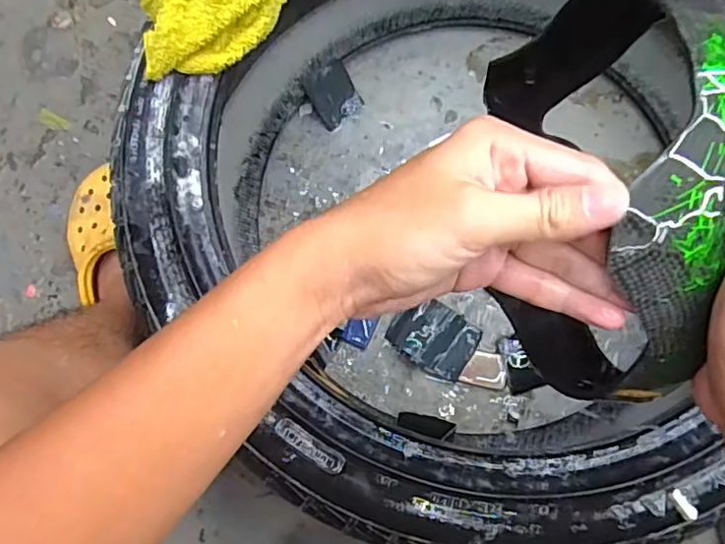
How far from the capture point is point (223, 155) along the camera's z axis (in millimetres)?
718

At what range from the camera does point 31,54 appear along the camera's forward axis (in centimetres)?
80.1

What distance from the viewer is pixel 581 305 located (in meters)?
0.24

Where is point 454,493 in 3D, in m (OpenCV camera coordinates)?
(0.069, 0.164, 0.433)

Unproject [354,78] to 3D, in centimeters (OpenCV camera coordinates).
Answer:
(-0.8, -25.1, 77.9)

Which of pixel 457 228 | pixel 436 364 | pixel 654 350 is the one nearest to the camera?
pixel 457 228

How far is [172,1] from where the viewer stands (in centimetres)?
46.0

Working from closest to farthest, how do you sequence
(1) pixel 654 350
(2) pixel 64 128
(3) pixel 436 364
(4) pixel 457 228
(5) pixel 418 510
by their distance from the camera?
(4) pixel 457 228
(1) pixel 654 350
(5) pixel 418 510
(3) pixel 436 364
(2) pixel 64 128

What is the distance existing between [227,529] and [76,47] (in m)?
0.64

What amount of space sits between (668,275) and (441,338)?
47.2cm

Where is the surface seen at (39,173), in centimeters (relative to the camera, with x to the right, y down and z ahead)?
(-40.9, -12.4, 77.4)

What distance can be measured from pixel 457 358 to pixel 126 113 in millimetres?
424

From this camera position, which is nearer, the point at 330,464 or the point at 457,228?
the point at 457,228

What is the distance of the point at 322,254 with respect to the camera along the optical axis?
0.23 m

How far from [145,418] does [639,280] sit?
18.8 centimetres

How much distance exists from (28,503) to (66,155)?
2.227ft

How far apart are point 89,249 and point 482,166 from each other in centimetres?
57.6

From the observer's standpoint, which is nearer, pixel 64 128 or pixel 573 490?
pixel 573 490

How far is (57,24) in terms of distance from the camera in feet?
2.66

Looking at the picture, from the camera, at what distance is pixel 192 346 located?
21.5 centimetres

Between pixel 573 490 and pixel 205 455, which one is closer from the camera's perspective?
pixel 205 455

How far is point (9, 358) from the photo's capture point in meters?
0.36

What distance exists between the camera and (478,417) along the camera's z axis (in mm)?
688
